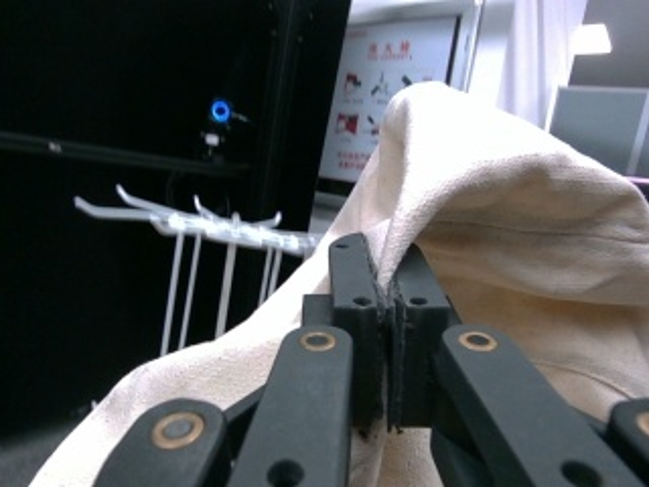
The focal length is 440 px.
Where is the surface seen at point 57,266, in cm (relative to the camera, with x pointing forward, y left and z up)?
(133.0, 79.9, -7.0)

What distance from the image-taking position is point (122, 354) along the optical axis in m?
1.567

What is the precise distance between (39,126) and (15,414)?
2.828ft

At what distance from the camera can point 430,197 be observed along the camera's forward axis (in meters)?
0.095

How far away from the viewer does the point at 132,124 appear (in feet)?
4.648

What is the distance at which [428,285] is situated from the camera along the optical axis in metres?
0.086

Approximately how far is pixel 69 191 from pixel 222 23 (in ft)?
2.603

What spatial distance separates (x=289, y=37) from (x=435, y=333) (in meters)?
1.855

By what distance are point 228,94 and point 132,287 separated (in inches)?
31.15

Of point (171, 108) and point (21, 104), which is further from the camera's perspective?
point (171, 108)

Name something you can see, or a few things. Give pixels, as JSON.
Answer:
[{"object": "hat", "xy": [514, 226]}]

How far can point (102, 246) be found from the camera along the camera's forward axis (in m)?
1.422

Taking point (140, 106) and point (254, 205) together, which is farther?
point (254, 205)

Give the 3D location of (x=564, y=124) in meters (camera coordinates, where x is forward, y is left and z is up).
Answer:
(2.084, -1.155, 0.570)

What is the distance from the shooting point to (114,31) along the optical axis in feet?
4.300

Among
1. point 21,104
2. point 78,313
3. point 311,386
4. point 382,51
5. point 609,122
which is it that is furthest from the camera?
point 609,122

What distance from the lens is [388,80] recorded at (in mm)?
1754

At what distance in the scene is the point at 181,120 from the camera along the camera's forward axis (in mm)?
1554
